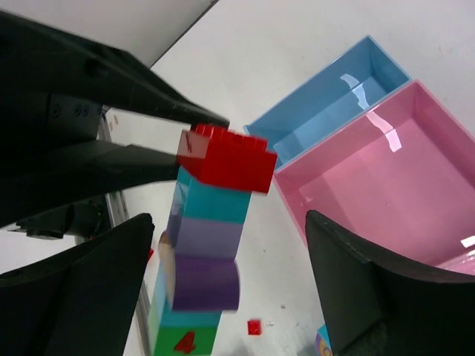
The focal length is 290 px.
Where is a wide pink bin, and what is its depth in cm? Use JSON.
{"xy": [391, 177], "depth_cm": 32.0}
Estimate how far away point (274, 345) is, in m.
0.34
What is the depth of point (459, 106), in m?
0.31
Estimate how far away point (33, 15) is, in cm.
53.9
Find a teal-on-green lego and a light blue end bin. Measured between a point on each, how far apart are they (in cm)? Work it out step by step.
Teal-on-green lego: at (198, 200), depth: about 13.5 cm
Light blue end bin: at (352, 85), depth: about 36.2 cm
Offset across the image: about 20.3 cm
Depth offset = 36.2 - 13.5 = 22.7 cm
Straight-line distance = sqrt(offset across the image^2 + depth offset^2) = sqrt(20.3^2 + 22.7^2) = 30.5 cm
